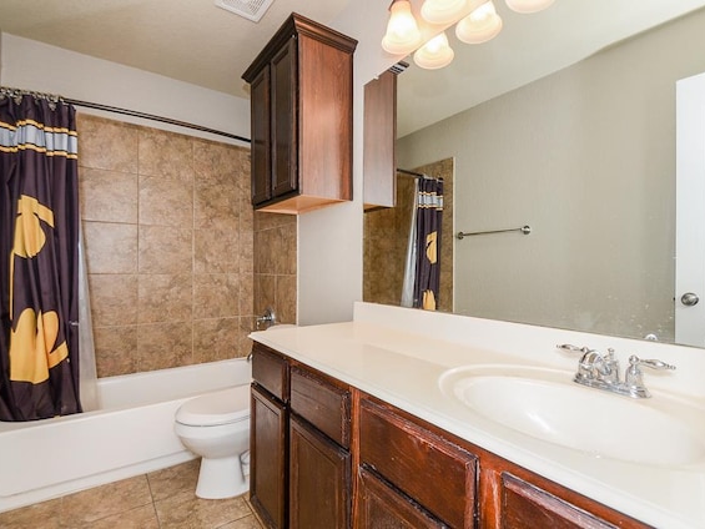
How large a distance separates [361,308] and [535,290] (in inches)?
34.9

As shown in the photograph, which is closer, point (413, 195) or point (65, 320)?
point (413, 195)

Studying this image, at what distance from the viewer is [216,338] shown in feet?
9.51

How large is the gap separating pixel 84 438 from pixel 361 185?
189cm

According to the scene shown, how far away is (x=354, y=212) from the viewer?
6.17ft

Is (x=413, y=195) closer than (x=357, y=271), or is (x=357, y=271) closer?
(x=413, y=195)

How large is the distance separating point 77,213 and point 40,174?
0.25 m

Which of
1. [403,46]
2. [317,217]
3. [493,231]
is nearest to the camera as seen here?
[493,231]

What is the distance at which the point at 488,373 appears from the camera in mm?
951

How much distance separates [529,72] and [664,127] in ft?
1.48

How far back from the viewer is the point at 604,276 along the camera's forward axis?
3.10 ft

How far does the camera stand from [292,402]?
1.26m

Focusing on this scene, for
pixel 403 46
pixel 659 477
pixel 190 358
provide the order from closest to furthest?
pixel 659 477 → pixel 403 46 → pixel 190 358

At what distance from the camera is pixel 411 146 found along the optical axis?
1.57 metres

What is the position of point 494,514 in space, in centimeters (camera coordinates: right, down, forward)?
(25, 43, 61)

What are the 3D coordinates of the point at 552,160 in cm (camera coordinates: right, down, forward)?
(61, -32, 107)

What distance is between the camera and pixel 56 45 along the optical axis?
92.3 inches

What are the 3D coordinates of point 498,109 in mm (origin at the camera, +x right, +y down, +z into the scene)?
(507, -537, 1228)

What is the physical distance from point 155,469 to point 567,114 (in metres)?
2.57

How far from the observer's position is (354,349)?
4.09 feet

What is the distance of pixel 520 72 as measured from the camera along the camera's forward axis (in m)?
1.16

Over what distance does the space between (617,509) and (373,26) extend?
197 cm

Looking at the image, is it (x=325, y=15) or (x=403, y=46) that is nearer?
(x=403, y=46)
